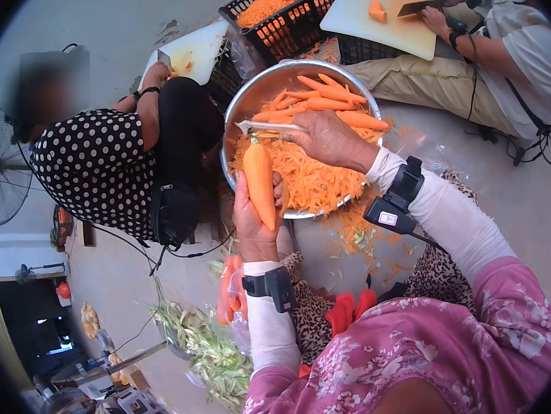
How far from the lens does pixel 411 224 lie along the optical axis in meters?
0.23

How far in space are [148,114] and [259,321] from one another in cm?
55.1

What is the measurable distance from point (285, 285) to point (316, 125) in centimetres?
22.4

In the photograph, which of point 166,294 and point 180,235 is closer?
point 180,235

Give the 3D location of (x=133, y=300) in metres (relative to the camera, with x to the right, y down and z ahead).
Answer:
(-1.077, 0.710, 1.221)

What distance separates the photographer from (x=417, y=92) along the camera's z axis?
494 mm

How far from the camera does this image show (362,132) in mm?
562

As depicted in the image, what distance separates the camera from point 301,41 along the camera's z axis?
70.6 cm

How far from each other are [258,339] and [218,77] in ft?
2.96

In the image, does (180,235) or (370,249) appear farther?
(370,249)

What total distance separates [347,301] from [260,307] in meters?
0.26

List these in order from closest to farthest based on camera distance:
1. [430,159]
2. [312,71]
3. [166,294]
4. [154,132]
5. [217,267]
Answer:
[154,132]
[430,159]
[312,71]
[217,267]
[166,294]

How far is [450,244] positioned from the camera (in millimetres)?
205

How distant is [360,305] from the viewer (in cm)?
45.7

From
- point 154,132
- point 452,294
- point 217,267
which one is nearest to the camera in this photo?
point 452,294

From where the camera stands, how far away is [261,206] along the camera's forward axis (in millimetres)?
316

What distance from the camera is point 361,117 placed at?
552mm

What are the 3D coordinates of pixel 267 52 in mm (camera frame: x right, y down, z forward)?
(-36, -643, 709)

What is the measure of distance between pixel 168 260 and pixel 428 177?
46.07 inches

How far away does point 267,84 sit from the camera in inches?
29.41

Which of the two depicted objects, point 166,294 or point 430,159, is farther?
point 166,294

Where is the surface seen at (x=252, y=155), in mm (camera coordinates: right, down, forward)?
(-34, -77, 307)

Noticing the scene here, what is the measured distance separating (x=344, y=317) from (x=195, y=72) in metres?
0.93
